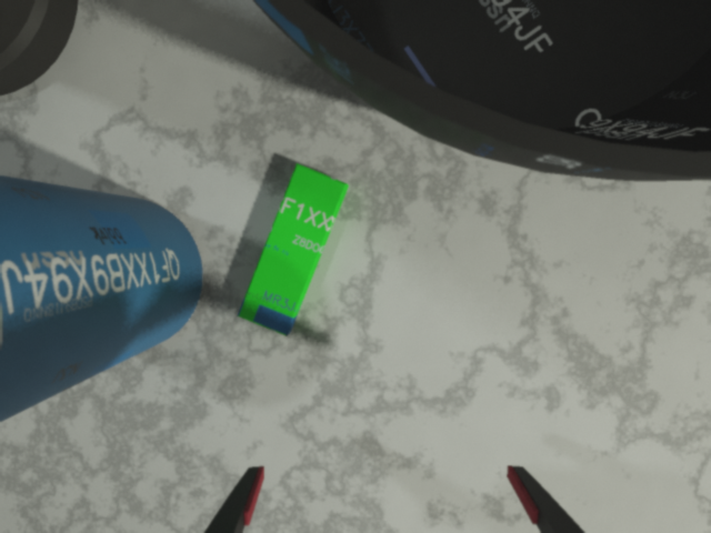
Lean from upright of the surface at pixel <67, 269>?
About 0°.
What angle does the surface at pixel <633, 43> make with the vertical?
About 90°.
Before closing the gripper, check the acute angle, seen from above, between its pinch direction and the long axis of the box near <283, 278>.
About 68°.
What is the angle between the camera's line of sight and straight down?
About 4°.
